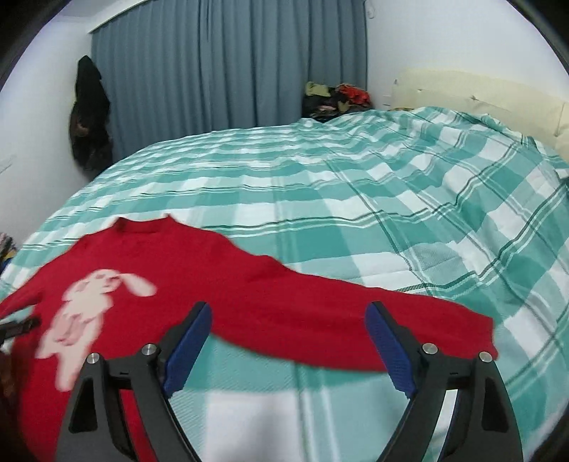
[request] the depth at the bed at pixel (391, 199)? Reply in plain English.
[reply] Maybe 41.4 cm.
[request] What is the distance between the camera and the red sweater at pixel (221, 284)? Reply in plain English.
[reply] Roughly 24.8 cm.
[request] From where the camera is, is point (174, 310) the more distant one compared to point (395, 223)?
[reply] no
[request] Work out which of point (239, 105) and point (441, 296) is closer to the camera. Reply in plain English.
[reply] Point (441, 296) is nearer.
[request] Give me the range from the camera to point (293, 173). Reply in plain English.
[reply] Looks like 55.9 cm.
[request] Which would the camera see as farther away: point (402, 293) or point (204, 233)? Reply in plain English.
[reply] Looks like point (204, 233).
